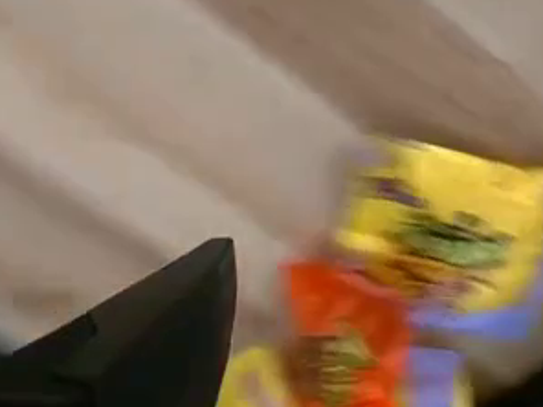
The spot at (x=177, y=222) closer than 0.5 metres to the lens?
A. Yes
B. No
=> A
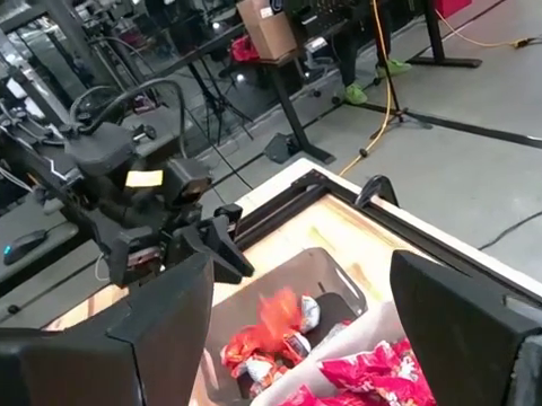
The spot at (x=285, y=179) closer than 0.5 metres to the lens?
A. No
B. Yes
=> A
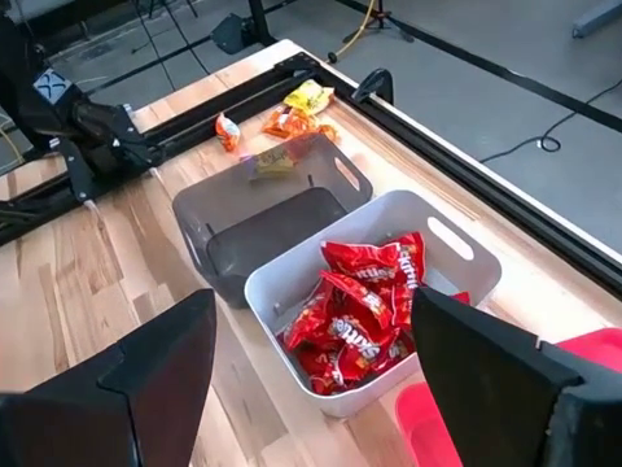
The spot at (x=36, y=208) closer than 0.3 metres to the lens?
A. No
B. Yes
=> A
